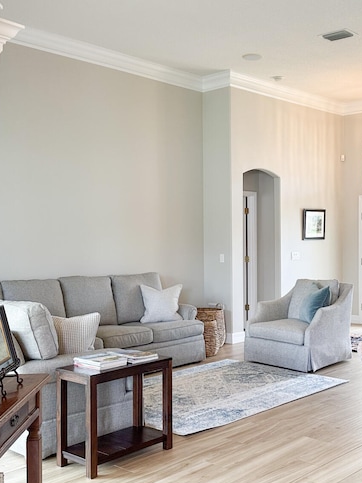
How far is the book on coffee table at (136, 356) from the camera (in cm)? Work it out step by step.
Edge pixels: (113, 351), (158, 354)
True span ~ 28.0 cm
Span in pixels = sqrt((158 - 113)**2 + (354 - 351)**2) = 45 px
Focal length ~ 590 px
Depth = focal length * true span / span in pixels = 590 * 28.0 / 45 = 367.1 cm
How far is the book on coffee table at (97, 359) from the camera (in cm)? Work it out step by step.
Edge pixels: (73, 365), (125, 356)
True span ~ 31.6 cm
Span in pixels = sqrt((125 - 73)**2 + (365 - 356)**2) = 53 px
Depth = focal length * true span / span in pixels = 590 * 31.6 / 53 = 351.8 cm
